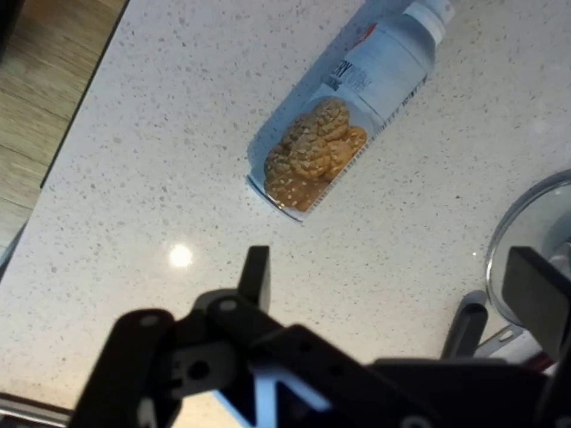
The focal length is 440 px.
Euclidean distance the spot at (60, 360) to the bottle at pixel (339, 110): 32.5 centimetres
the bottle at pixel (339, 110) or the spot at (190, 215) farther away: The spot at (190, 215)
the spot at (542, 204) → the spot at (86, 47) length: 118.4 centimetres
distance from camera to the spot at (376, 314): 43.7 centimetres
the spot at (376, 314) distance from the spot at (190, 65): 28.8 centimetres
